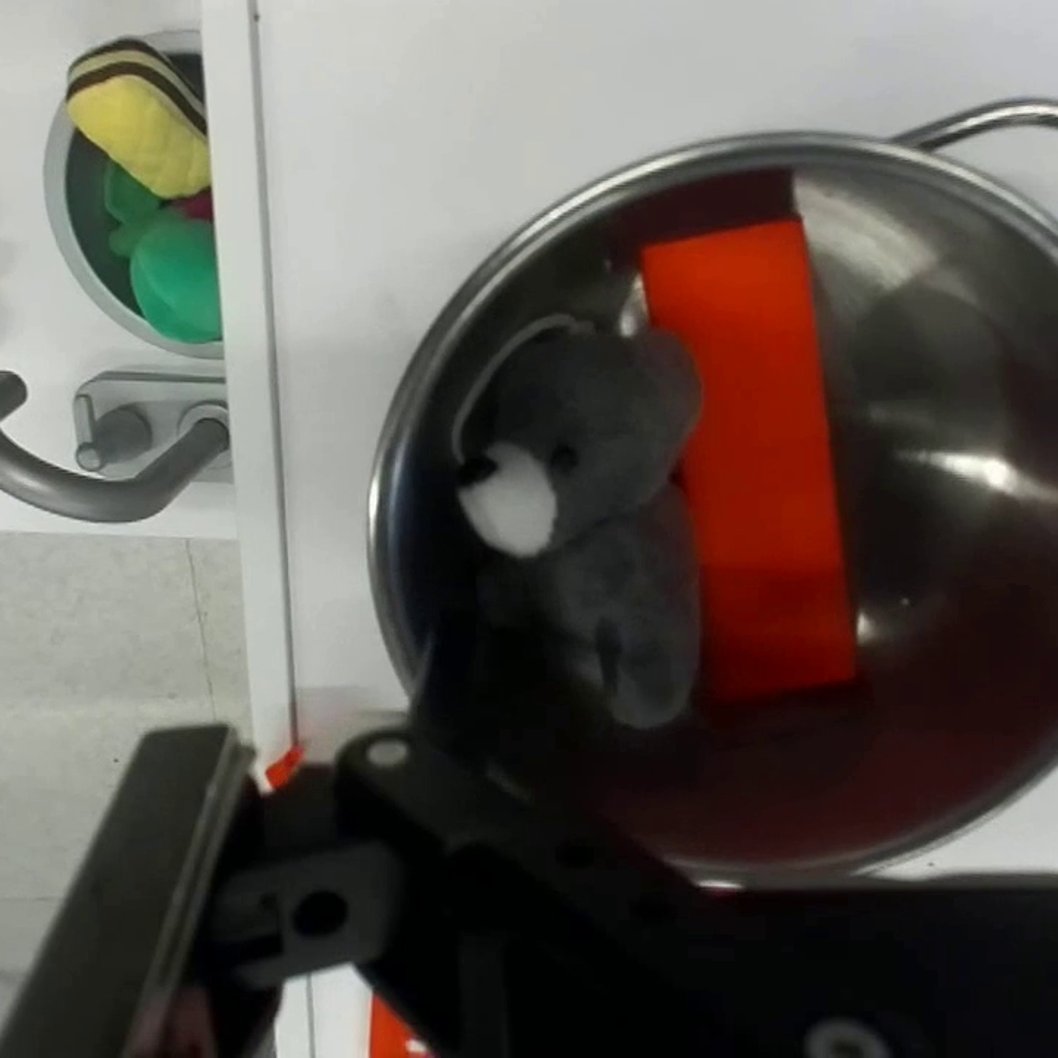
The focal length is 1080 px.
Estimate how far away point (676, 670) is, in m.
0.179
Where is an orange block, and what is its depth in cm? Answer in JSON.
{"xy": [728, 276], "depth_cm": 17.9}
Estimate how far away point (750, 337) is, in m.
0.183
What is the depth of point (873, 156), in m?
0.154
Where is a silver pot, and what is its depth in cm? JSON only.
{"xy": [1001, 416], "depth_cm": 18.6}
